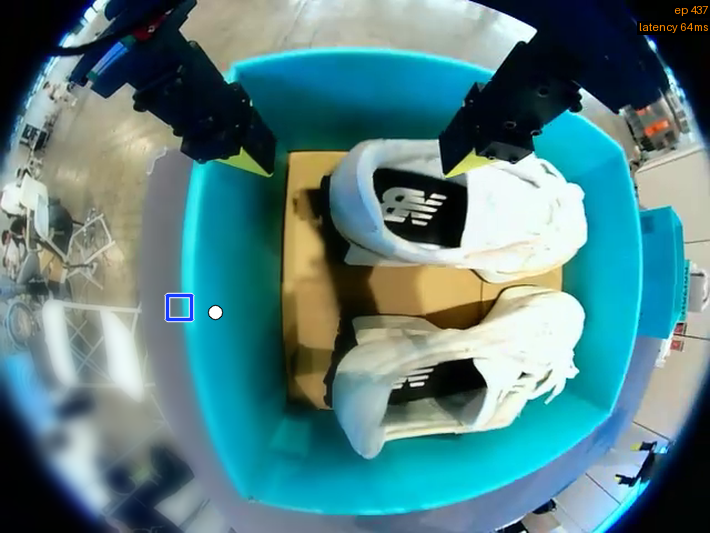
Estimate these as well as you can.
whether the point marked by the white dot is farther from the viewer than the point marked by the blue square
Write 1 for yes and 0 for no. 0
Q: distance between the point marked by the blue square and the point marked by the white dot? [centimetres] 19.5 centimetres
